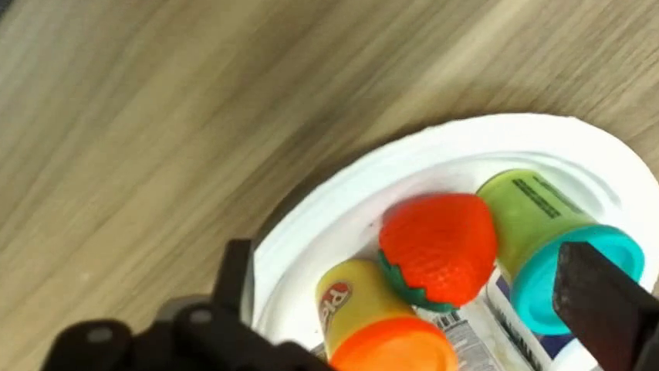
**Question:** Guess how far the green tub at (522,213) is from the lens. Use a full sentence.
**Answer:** From the lens, the green tub at (522,213) is about 227mm away.

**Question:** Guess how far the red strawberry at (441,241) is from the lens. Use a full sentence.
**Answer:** From the lens, the red strawberry at (441,241) is about 224mm away.

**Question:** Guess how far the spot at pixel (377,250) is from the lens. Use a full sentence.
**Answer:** From the lens, the spot at pixel (377,250) is about 255mm away.

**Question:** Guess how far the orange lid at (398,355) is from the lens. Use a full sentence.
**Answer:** From the lens, the orange lid at (398,355) is about 215mm away.

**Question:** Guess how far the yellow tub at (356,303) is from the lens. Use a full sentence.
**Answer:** From the lens, the yellow tub at (356,303) is about 227mm away.

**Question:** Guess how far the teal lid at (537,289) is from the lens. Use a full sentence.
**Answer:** From the lens, the teal lid at (537,289) is about 217mm away.

